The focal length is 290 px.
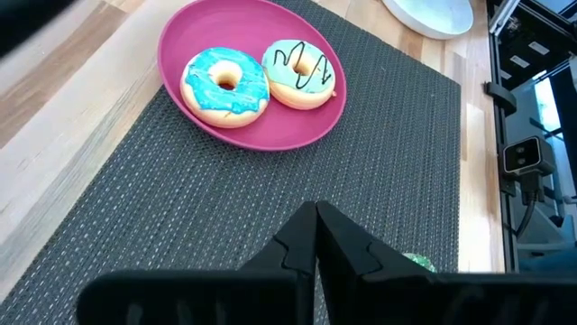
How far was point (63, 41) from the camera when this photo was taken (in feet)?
0.880

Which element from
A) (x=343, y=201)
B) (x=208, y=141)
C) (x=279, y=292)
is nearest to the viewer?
(x=279, y=292)

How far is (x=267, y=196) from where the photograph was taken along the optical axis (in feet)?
0.902

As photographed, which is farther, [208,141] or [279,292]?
[208,141]

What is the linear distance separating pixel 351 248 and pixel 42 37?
0.337 m

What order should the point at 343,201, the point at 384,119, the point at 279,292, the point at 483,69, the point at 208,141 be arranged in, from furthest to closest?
the point at 483,69, the point at 384,119, the point at 343,201, the point at 208,141, the point at 279,292

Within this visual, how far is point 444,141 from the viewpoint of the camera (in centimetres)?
38.9

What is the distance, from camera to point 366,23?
435mm

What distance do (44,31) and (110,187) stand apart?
0.545ft

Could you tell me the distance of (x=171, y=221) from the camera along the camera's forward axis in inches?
9.40

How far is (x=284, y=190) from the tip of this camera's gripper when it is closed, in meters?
0.174

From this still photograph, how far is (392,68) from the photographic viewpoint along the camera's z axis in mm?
414

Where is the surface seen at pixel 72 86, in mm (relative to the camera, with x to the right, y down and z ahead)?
(-192, -70, 255)

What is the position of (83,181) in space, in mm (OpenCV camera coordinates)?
(-164, 13, 229)

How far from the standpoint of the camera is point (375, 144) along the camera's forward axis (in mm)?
345

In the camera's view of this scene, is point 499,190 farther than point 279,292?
Yes

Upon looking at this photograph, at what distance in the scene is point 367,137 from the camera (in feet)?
1.132

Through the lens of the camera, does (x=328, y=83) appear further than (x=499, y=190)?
No

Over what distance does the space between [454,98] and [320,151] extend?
0.854ft

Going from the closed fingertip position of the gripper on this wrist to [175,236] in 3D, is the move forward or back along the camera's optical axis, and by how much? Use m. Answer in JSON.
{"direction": "forward", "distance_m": 0.126}

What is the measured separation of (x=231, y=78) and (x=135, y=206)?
0.467ft

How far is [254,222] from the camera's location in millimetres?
261

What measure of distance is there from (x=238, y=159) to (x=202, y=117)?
51 millimetres

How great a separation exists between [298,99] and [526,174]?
31.4 cm

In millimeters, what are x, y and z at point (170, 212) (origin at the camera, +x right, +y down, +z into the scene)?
(-99, 39, 241)

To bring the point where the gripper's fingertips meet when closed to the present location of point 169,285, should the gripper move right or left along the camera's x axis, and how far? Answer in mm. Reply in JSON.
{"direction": "left", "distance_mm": 24}

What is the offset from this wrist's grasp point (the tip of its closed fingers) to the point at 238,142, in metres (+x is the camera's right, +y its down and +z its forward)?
(-0.055, -0.040, 0.146)
